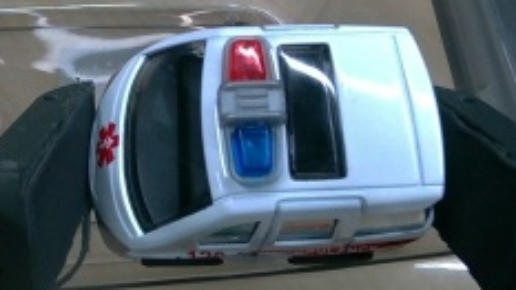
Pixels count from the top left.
How long is the car in actual size, in mm? Answer in JSON. Answer: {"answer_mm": 58}
What depth does the camera see the car at, in mm? Answer in JSON. Answer: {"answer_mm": 72}
Width of the car please. (in mm) Answer in JSON. Answer: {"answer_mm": 38}
